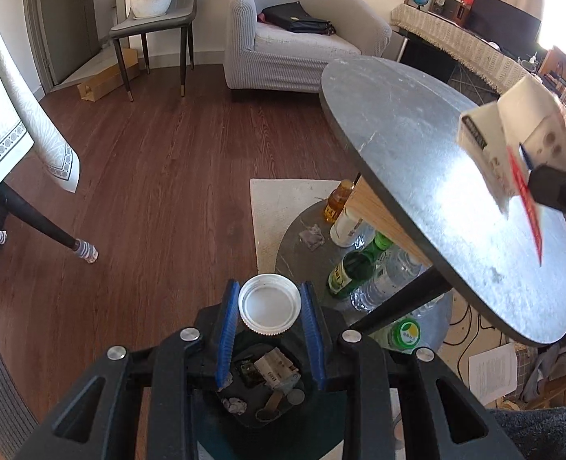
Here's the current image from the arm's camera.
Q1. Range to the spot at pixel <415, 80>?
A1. I'd estimate 12.1 in.

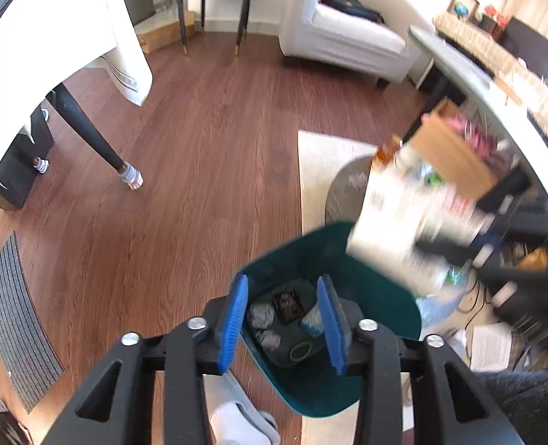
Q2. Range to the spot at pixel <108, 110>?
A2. I'd estimate 29.0 in.

